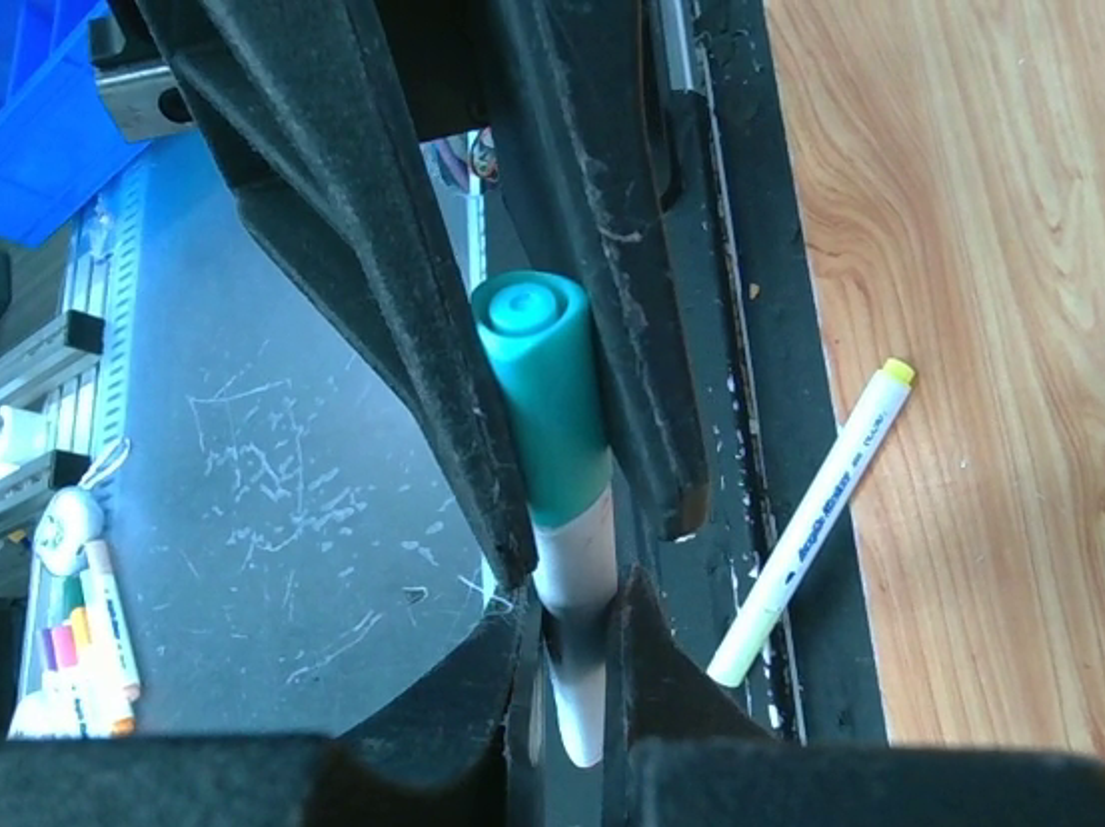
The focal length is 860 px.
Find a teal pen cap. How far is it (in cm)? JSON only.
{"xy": [528, 304], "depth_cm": 8.5}
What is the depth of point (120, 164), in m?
0.67
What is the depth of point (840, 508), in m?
0.28
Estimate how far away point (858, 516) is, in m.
0.28
